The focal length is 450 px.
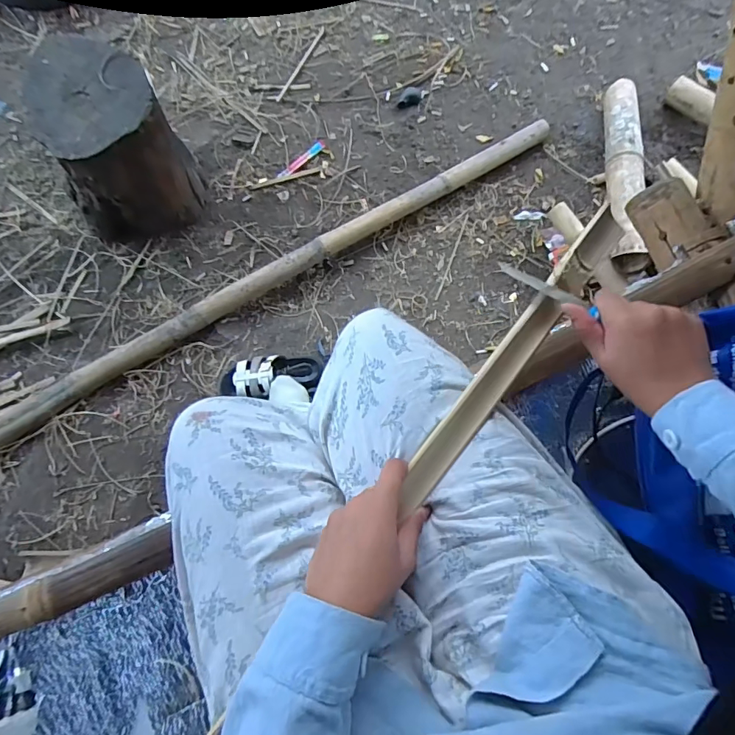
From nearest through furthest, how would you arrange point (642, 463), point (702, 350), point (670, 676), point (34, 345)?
point (670, 676)
point (702, 350)
point (642, 463)
point (34, 345)

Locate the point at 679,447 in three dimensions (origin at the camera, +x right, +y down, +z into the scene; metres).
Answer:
(0.244, 0.062, 0.355)

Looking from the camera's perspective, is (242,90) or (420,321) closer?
(420,321)

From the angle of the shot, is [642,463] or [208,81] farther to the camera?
[208,81]

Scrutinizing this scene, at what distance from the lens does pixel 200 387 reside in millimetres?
1107

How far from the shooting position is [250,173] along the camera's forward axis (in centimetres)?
126.8

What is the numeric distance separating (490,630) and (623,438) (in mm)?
255

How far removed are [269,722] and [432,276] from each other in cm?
104.8

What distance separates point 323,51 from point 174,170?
64.3cm

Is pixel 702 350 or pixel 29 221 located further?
pixel 29 221

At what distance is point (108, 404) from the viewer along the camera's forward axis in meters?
1.102

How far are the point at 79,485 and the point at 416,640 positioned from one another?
0.988 metres

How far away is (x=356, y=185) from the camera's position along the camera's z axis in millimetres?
1252

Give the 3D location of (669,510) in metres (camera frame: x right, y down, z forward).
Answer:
(0.270, 0.127, 0.406)

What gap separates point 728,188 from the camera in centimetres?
48.6

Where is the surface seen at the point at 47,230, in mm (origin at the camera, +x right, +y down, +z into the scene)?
(-869, -371, 1233)

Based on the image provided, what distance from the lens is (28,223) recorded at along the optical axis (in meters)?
1.234

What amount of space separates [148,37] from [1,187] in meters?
0.612

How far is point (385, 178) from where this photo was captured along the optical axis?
1255 mm

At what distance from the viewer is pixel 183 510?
1.398ft

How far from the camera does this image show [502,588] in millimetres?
355

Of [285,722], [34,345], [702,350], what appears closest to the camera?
[285,722]

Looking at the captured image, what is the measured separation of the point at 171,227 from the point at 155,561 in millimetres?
957
